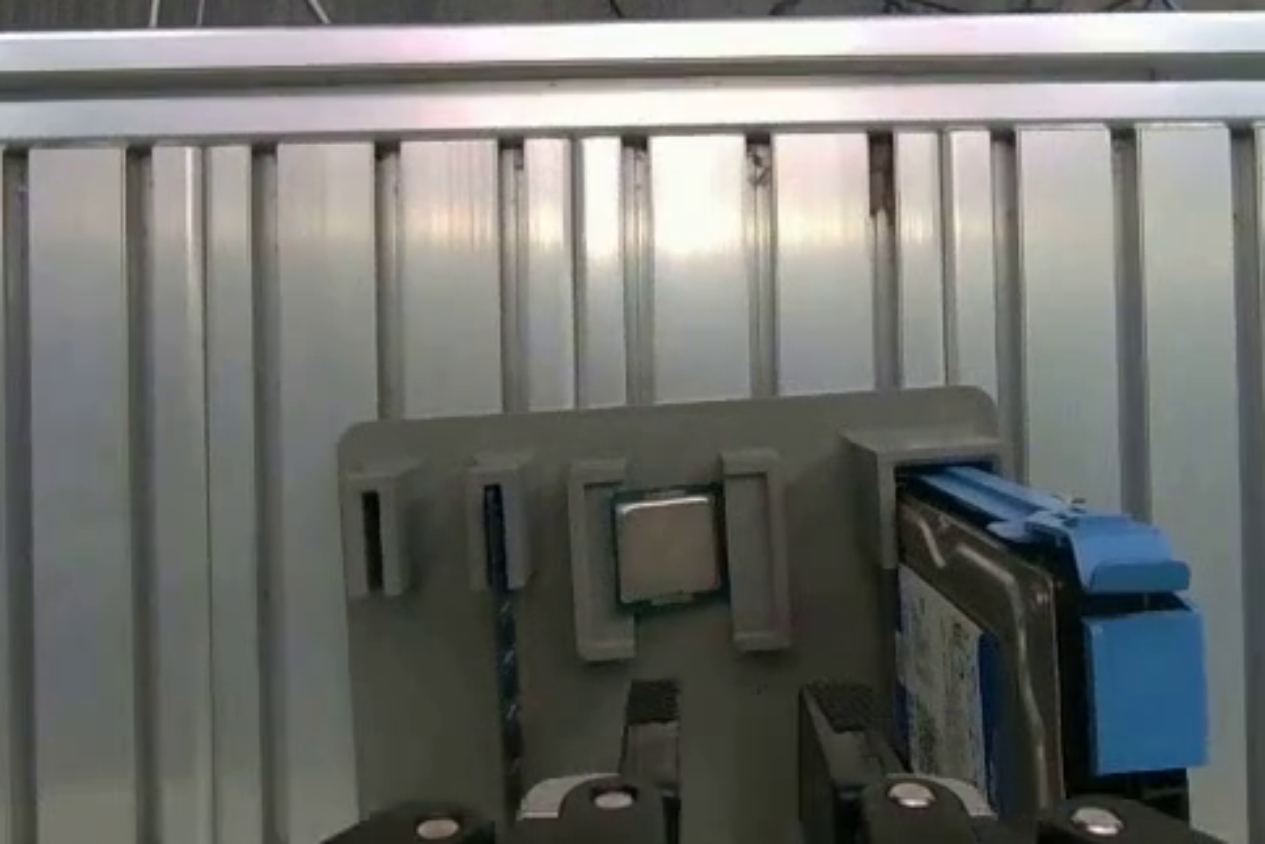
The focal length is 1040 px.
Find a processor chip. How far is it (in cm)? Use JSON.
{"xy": [666, 543], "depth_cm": 31.5}
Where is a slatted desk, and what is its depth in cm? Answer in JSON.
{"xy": [111, 473], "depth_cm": 33.1}
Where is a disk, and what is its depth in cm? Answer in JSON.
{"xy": [978, 664], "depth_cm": 22.1}
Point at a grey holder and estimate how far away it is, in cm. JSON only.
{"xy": [420, 735], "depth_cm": 32.2}
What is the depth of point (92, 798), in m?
0.329
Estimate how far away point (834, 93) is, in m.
0.337
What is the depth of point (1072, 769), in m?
0.178
